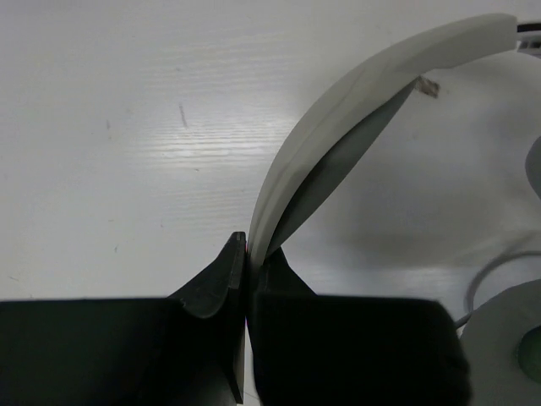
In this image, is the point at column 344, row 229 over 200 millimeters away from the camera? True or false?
True.

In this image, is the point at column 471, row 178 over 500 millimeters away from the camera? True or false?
False.

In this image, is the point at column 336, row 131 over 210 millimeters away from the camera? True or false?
False.

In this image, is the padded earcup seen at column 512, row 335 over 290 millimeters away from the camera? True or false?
False.

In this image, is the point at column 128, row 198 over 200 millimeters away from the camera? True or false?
True.

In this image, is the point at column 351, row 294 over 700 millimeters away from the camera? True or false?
False.

